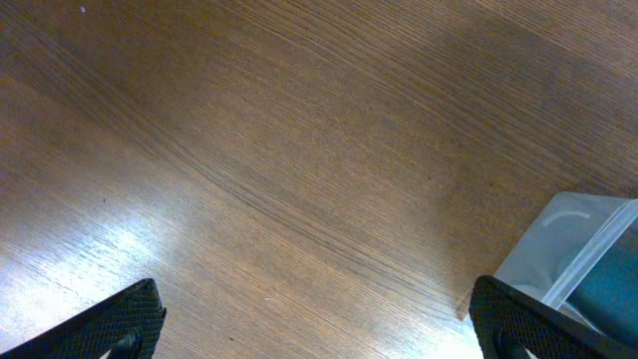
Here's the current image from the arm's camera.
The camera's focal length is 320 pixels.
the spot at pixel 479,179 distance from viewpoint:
30.2 cm.
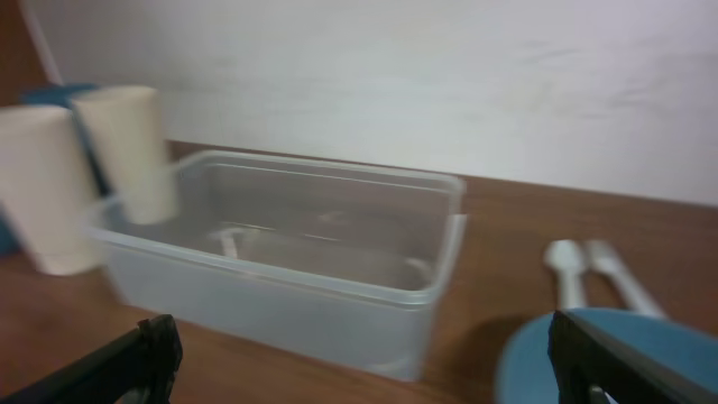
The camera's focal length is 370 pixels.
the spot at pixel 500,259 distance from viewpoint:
40.4 cm.
